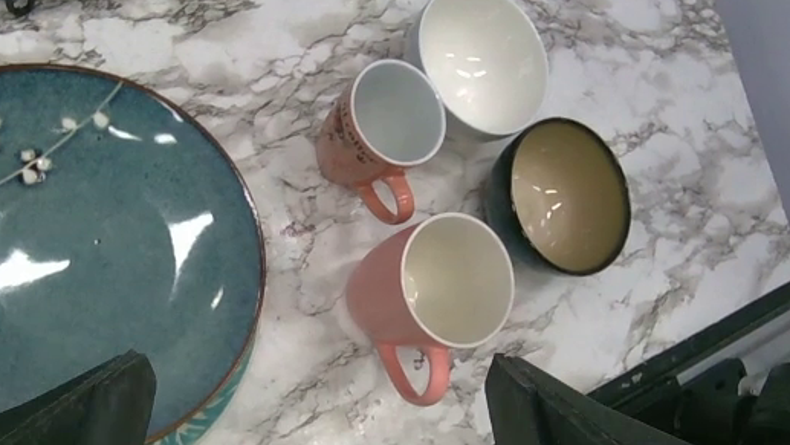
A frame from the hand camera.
The teal plate located at (51, 220), as compared with the pink mug located at (434, 289), is found further to the left in the image.
Horizontal move in the image needed to bring the dark cream-lined bowl located at (556, 202) to the teal plate located at (51, 220): left.
Taking the teal plate located at (51, 220) as reference, the white bowl located at (474, 42) appears on the right side in the photo.
The horizontal direction the lettered salmon mug located at (382, 129) must move in the image to reach the dark cream-lined bowl located at (556, 202) is right.
